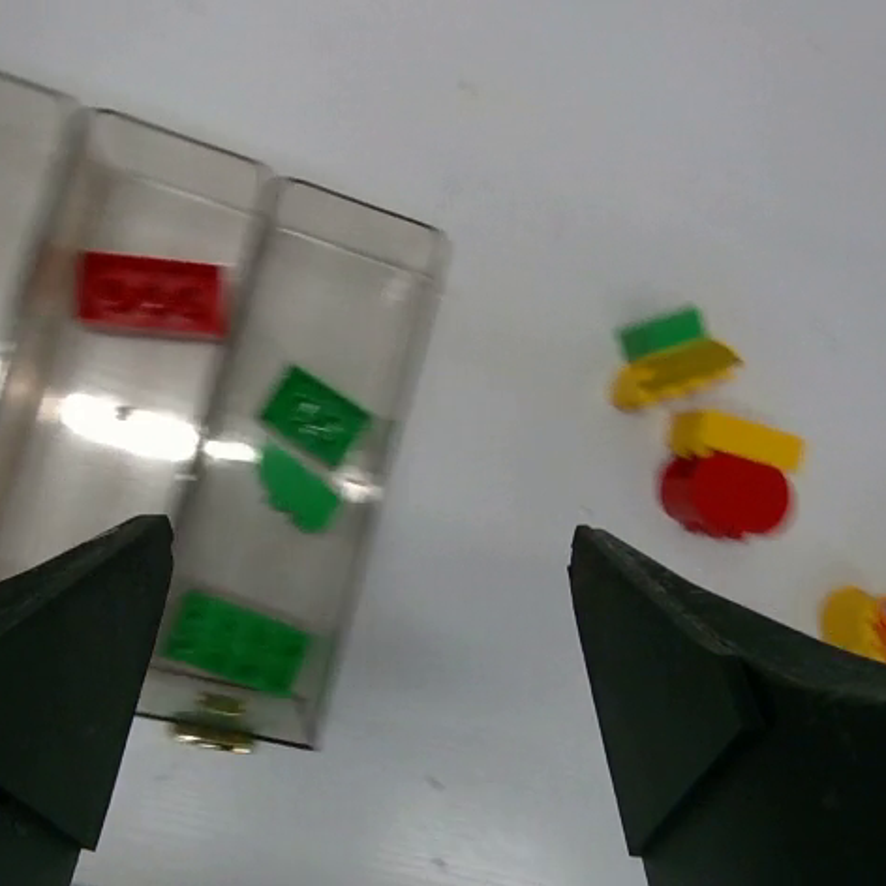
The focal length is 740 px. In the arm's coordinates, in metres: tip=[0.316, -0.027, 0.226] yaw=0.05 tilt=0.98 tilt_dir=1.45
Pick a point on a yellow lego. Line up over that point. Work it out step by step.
Yellow lego: pixel (702, 432)
Spot straight below the gripper: (278, 523)
Offset right in the image ≈ 0.211 m
Offset up in the image ≈ 0.048 m
Image right, in the arm's axes = (cos(yaw), sin(yaw)) = (cos(0.05), sin(0.05)) = (0.999, 0.050)
Image up, in the arm's axes = (-sin(yaw), cos(yaw)) = (-0.050, 0.999)
Move = offset right · image right + offset up · image up = 0.211 · (0.999, 0.050) + 0.048 · (-0.050, 0.999) = (0.208, 0.059) m
Goal = tip + move = (0.316, -0.027) + (0.208, 0.059) = (0.524, 0.032) m
Distance to move = √(0.208² + 0.059²) = 0.216 m
Lined up before moving (within 0.02 m)? 0.216 ≥ 0.02, so no
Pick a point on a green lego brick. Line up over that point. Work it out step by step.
Green lego brick: pixel (228, 639)
Spot straight below the gripper: (278, 523)
Offset right in the image ≈ -0.024 m
Offset up in the image ≈ -0.053 m
Image right, in the arm's axes = (cos(yaw), sin(yaw)) = (cos(0.05), sin(0.05)) = (0.999, 0.050)
Image up, in the arm's axes = (-sin(yaw), cos(yaw)) = (-0.050, 0.999)
Move = offset right · image right + offset up · image up = -0.024 · (0.999, 0.050) + (-0.053) · (-0.050, 0.999) = (-0.021, -0.054) m
Goal = tip + move = (0.316, -0.027) + (-0.021, -0.054) = (0.295, -0.081) m
Distance to move = √((-0.021)² + (-0.054)²) = 0.058 m
Lined up before moving (within 0.02 m)? 0.058 ≥ 0.02, so no
